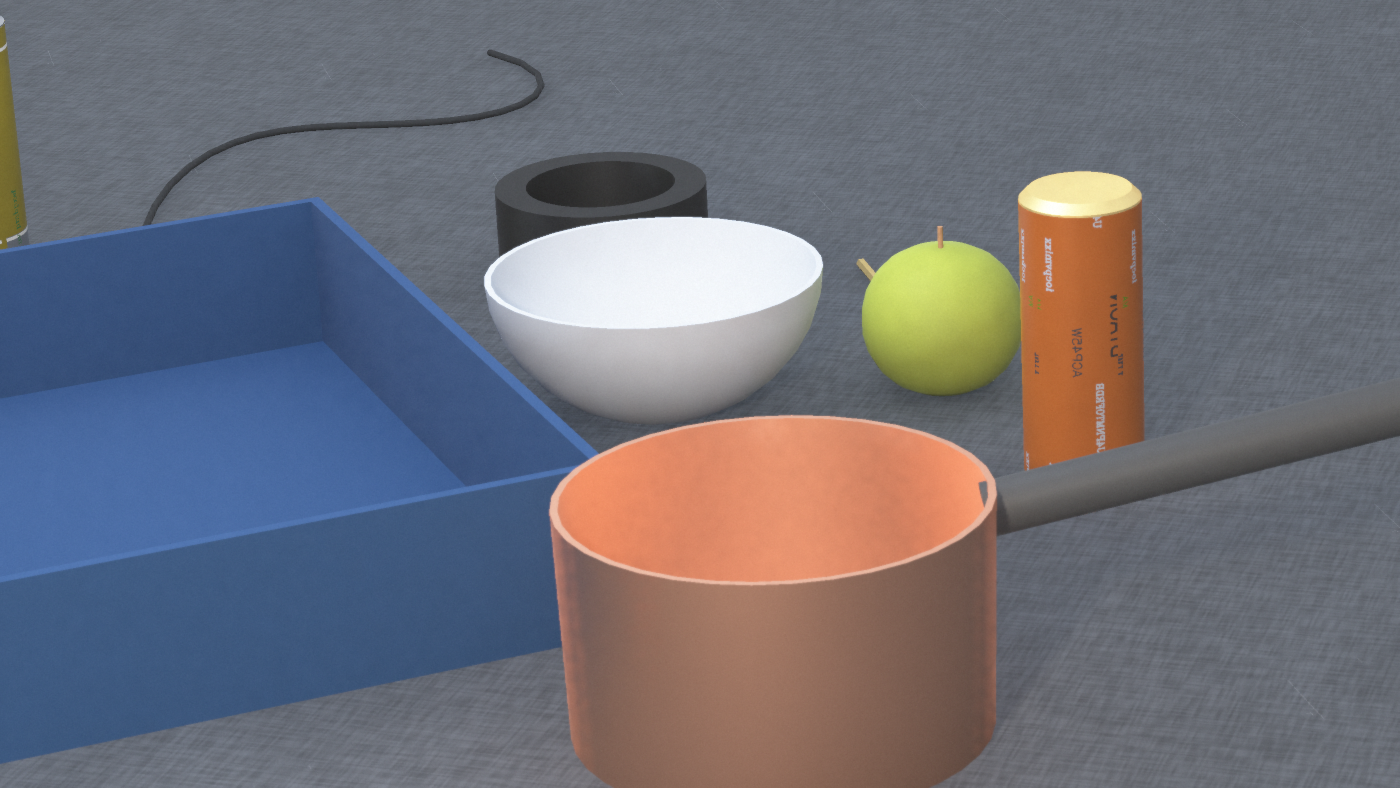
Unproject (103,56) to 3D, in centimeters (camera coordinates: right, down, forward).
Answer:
(-36.7, -20.7, 255.4)

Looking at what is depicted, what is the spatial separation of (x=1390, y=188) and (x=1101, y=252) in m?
0.465

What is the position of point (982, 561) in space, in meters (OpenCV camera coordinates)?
(0.105, 0.063, 1.551)

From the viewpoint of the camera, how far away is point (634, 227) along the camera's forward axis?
200.1 centimetres

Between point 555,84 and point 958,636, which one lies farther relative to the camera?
point 555,84

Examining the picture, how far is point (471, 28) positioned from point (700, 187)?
0.515 meters

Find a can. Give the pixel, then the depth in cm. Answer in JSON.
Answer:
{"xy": [1080, 316], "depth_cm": 177.9}

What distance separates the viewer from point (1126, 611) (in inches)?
66.74

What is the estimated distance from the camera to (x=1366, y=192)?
2186 millimetres

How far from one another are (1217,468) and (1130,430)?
23.1cm

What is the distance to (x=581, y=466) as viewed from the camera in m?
1.616

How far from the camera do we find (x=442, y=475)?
6.118ft

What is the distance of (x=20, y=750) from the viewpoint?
1.613 meters

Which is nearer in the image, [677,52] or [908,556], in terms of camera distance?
[908,556]

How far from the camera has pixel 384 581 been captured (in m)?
1.650

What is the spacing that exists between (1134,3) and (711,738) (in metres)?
1.119

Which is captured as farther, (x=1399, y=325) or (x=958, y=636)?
(x=1399, y=325)

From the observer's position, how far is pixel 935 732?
5.074ft

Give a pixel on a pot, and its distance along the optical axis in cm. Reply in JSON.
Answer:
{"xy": [848, 640], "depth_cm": 151.2}
